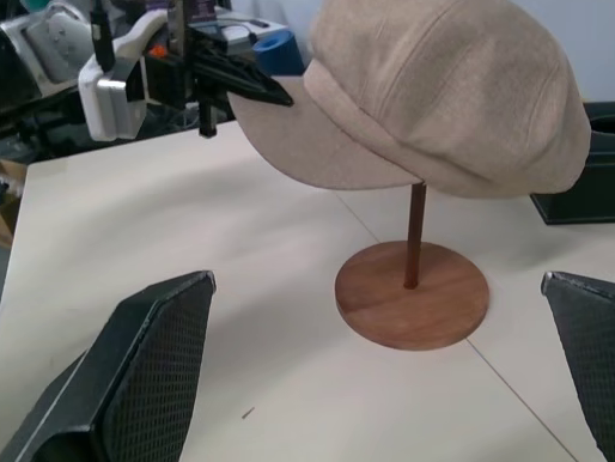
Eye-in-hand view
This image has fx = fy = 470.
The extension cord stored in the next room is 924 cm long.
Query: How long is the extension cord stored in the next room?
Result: 924 cm
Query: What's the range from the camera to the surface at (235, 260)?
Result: 19.5 inches from the camera.
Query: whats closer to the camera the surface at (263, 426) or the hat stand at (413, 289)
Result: The surface at (263, 426).
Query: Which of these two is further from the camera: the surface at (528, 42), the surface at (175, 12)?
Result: The surface at (175, 12) is further away.
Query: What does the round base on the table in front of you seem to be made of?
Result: It seems to be made of brown wood.
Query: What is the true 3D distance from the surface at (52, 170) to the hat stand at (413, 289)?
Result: Best guess: 24.1 inches.
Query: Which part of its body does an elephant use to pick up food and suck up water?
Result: An elephant uses its trunk.
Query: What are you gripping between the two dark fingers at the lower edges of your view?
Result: Nothing, they are open
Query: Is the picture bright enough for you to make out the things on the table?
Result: Yes, the scene is lit well enough to see the things on the table clearly.
